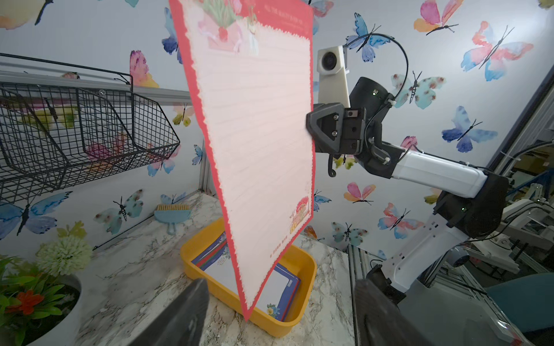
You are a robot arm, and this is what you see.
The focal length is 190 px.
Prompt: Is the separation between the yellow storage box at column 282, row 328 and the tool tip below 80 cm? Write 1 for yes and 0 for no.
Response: 1

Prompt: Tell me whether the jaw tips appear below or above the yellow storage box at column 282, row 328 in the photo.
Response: above

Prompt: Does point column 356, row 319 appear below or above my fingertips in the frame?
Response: below

